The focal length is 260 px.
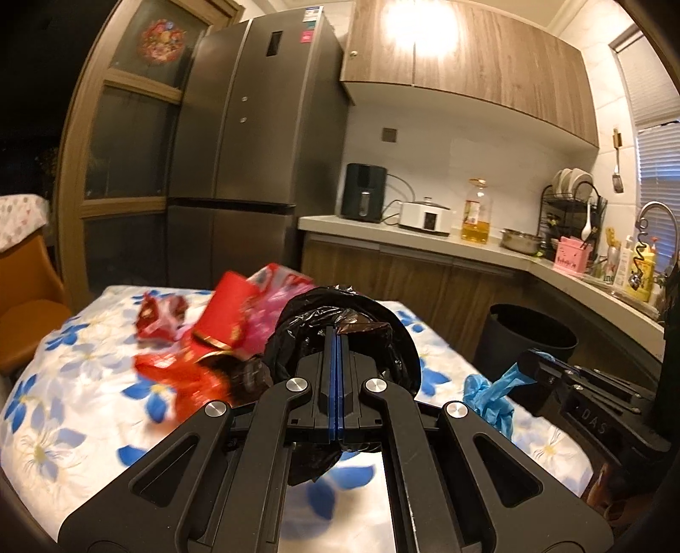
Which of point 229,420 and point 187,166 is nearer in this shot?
point 229,420

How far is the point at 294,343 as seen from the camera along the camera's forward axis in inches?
4.89

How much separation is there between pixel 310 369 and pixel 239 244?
1005 millimetres

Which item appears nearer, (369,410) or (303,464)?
(369,410)

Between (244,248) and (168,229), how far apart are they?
1.685 feet

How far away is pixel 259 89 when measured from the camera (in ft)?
2.76

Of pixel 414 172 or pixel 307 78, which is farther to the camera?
pixel 414 172

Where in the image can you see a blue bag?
[488, 391]

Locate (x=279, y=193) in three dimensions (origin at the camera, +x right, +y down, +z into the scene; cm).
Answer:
(-21.8, -29.1, 92.7)

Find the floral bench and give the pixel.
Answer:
(77, 408)

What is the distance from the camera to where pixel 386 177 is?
1.34 m

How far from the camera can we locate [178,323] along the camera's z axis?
331 millimetres

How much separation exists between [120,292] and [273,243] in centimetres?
60.8

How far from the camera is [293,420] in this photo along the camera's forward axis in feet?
0.23

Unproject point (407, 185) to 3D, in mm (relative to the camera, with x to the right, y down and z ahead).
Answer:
(418, -507, 1439)

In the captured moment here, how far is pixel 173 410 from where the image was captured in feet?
0.68

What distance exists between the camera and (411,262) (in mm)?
996

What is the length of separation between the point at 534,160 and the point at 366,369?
182.3 centimetres

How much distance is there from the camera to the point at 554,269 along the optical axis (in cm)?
67.1
